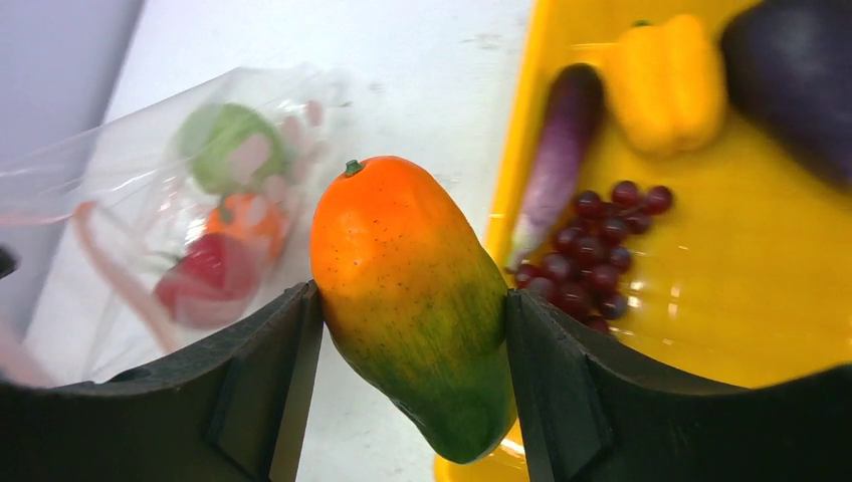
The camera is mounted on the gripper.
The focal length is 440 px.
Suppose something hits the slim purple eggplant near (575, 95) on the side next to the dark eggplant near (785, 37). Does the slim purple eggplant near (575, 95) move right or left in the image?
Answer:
left
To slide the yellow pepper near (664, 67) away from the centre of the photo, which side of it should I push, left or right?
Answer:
left
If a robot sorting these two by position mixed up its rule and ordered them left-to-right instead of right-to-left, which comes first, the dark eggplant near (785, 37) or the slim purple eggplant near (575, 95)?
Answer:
the slim purple eggplant
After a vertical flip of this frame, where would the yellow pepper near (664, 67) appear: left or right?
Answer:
right
